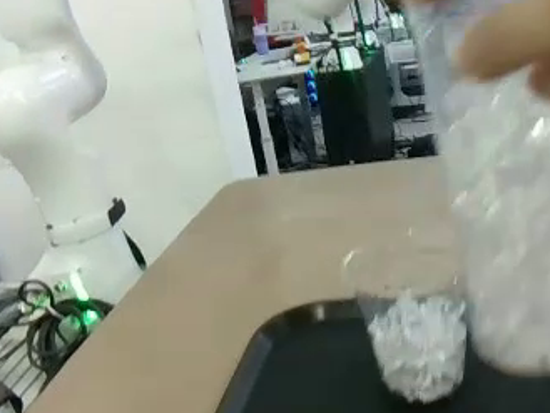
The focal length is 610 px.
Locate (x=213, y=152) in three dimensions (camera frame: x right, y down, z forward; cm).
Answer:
(-20.6, -17.7, 200.0)

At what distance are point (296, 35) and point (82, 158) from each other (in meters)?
3.231

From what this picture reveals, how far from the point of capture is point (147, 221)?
2.116 meters

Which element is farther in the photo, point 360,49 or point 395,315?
point 360,49

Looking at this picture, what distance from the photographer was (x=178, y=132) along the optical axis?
198.7 centimetres

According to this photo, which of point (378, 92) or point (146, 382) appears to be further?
point (378, 92)

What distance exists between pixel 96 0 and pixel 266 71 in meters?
1.296

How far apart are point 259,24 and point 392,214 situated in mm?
3707

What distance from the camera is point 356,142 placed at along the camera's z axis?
3.223 metres

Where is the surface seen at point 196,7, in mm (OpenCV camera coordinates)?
(-252, -619, 1829)

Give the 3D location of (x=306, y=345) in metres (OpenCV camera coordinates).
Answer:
(0.025, 0.115, 0.497)

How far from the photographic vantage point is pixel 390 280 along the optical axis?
373mm

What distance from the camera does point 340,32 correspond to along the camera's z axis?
3.358 metres

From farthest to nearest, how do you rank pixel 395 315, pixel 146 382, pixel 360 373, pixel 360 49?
1. pixel 360 49
2. pixel 146 382
3. pixel 360 373
4. pixel 395 315

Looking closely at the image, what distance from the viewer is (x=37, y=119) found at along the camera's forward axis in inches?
29.68

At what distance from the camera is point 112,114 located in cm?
198.9

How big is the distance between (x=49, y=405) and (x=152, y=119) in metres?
1.567

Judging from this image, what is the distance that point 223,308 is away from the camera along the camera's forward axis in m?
0.598

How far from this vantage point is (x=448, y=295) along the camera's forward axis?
0.365m

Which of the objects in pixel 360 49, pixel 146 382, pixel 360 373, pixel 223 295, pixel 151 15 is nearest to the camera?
pixel 360 373

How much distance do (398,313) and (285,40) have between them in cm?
375.5

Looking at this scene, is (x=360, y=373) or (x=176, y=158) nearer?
(x=360, y=373)

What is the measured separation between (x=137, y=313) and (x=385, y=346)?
13.25 inches
